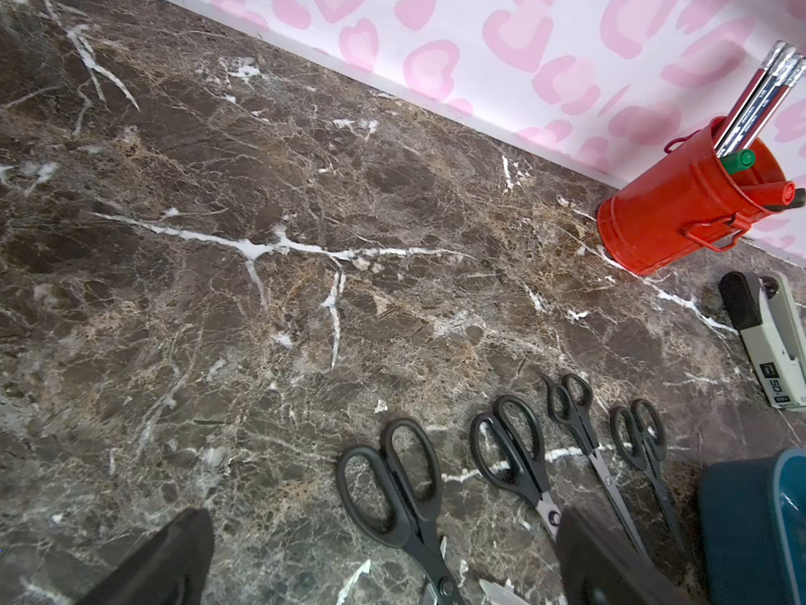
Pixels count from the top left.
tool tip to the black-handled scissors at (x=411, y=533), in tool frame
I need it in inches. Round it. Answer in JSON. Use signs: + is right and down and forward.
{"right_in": 1, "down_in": 5, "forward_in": 4}
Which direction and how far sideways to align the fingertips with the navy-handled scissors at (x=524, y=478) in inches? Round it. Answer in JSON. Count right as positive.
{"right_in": 4}
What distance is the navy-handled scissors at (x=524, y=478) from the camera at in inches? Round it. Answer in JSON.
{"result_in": 11}
